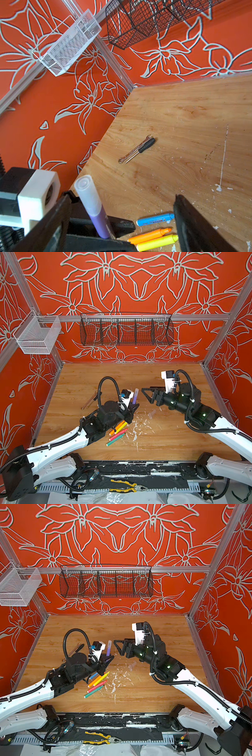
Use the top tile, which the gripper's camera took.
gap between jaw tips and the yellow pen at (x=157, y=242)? 0.331 m
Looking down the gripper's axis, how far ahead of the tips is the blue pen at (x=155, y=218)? 0.158 m
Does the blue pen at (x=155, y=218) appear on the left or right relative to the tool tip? right
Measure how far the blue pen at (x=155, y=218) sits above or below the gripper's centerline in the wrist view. down by 0.287 m
